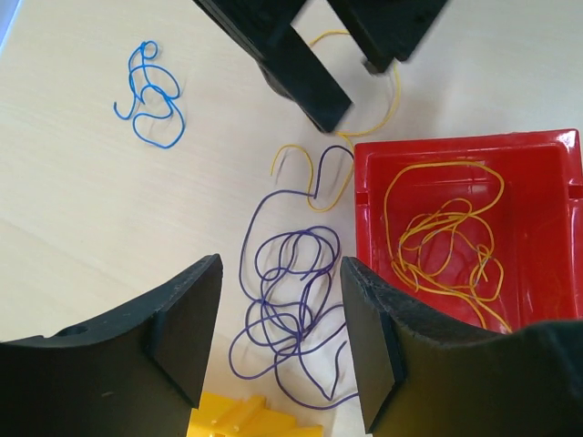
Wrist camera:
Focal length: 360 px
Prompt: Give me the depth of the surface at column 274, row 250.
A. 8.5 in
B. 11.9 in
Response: B. 11.9 in

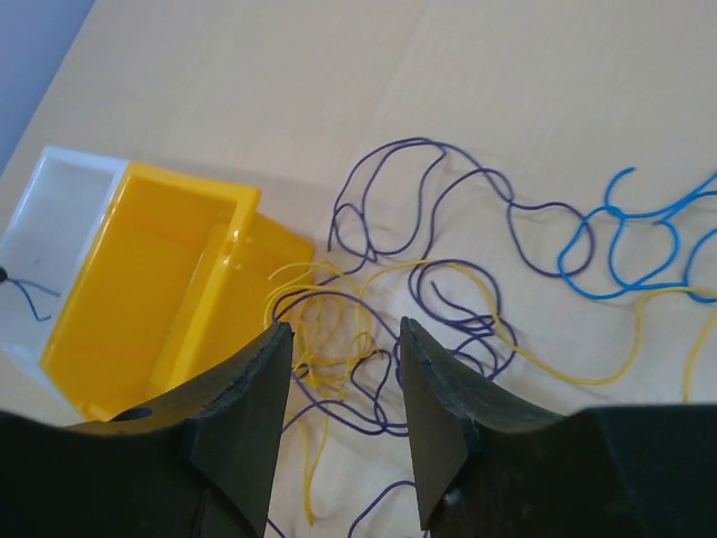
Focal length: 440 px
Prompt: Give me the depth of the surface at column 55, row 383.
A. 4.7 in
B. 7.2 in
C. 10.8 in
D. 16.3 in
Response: C. 10.8 in

